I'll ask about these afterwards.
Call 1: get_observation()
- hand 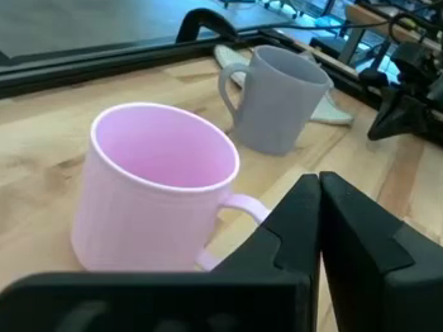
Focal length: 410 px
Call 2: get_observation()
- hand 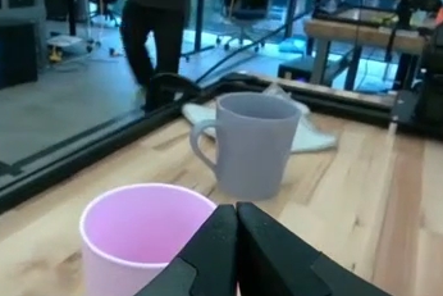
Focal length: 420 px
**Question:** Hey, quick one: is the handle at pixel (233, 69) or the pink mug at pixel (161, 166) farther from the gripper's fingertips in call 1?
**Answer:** the handle

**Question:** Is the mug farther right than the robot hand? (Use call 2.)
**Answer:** yep

